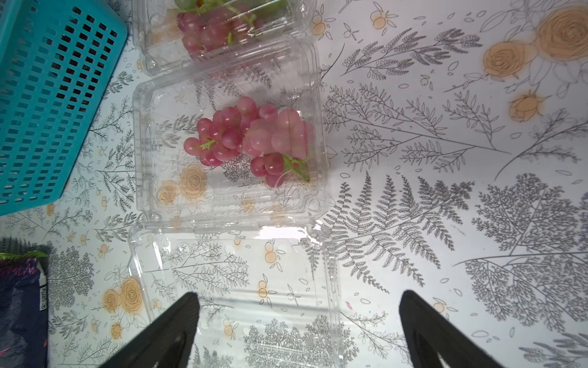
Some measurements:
(1) Tell me whether the jaws would still fall short of the basket at (62,40) once pushed 40 cm along their axis. Return a boolean.
Solution: False
(2) For a straight-on approach to the lid at (193,22), what lateral and vertical repositioning does the gripper need first?
Solution: Left by 10.3 cm / up by 13.1 cm.
(3) how much further does the gripper need to advance to be level with the lid at (193,22)
Solution: Approx. 18.2 cm.
(4) Give the two-axis move, ignoring depth, that centers the gripper on the basket at (62,40).
Solution: Left by 27.3 cm / up by 12.1 cm.
